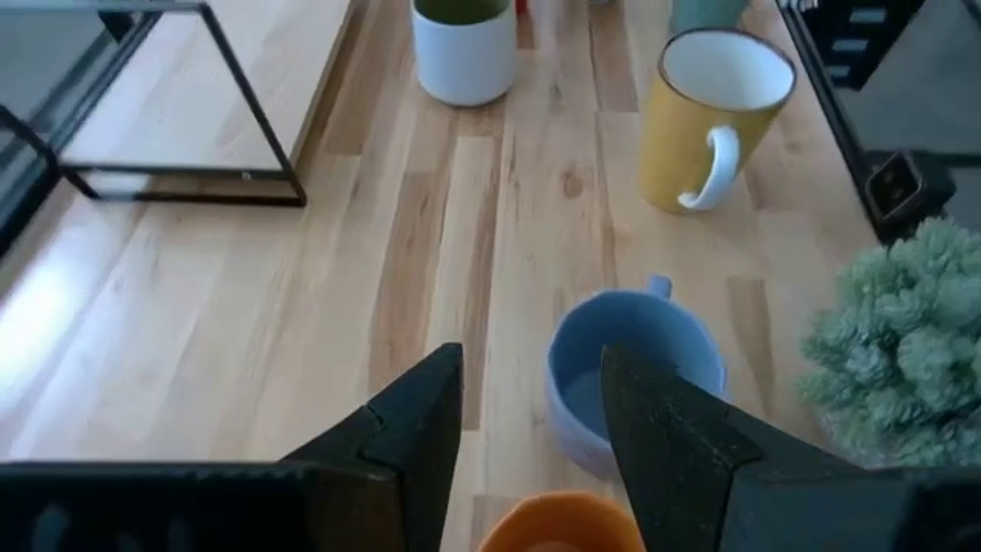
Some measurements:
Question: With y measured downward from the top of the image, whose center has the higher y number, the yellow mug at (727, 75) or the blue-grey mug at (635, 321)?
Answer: The blue-grey mug.

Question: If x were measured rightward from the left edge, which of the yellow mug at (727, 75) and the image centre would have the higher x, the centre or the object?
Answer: The object.

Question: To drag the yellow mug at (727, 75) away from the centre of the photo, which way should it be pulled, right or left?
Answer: Right.

